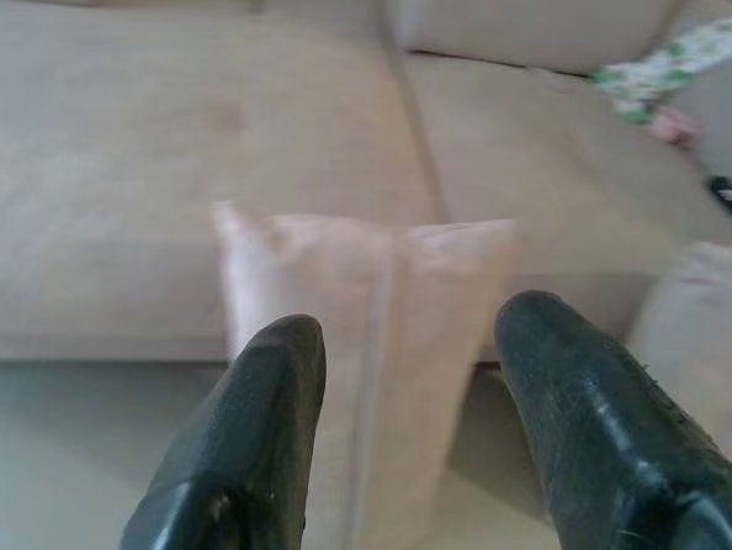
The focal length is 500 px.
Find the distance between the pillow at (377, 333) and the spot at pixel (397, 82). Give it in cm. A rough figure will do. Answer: 65 centimetres
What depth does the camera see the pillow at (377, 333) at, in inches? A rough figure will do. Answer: 17 inches
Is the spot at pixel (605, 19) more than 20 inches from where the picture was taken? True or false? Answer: true
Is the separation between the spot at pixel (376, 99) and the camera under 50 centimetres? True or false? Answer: false
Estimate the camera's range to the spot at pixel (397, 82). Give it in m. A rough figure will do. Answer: 0.93 metres
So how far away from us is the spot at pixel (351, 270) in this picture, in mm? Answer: 423 millimetres
